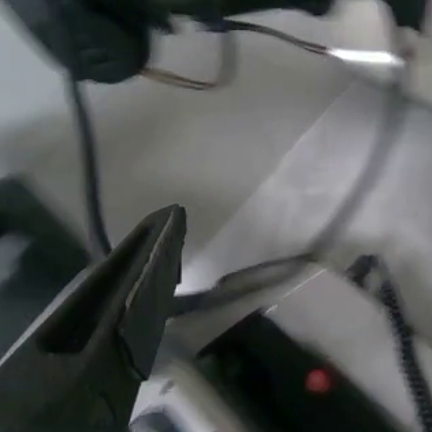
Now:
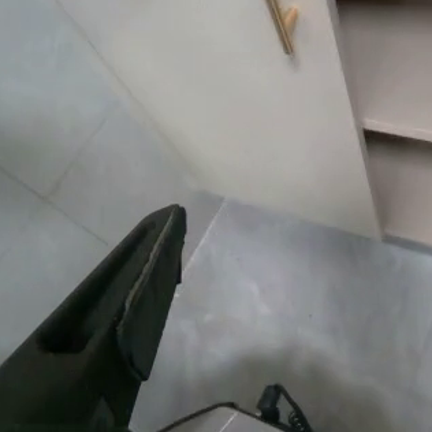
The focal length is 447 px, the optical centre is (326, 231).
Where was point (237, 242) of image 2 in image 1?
[357, 123]
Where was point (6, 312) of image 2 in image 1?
[133, 119]
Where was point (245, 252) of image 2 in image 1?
[363, 135]
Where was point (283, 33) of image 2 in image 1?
out of view
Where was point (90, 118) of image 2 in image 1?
out of view
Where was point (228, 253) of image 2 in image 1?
[346, 133]
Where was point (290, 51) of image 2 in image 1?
out of view
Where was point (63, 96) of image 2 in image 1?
out of view
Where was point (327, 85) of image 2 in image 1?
out of view
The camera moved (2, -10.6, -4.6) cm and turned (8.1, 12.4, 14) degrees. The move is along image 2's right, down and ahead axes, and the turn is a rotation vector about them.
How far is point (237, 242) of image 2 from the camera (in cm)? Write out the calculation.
Match in image 1: (357, 123)
Lens distortion: small
Without the rotation = (357, 123) rotated by (-8.1, -12.4, -14) degrees = (242, 194)
Parallax in y = 194 - 242 = -48 px
Pixels from centre = 194 - 231 = -37 px
Depth = (focal length * move down - pixels from centre * move ahead) / parallax = (447 * (-10.6) - (-37) * (-4.6)) / (-48) = (-4738.2 - 170.2) / (-48) = -4908.4 / (-48) = 102.3 cm
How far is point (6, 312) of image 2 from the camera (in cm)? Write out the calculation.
Match in image 1: (133, 119)
Lens distortion: too large to triangulate
Depth ≈ 64.4 cm
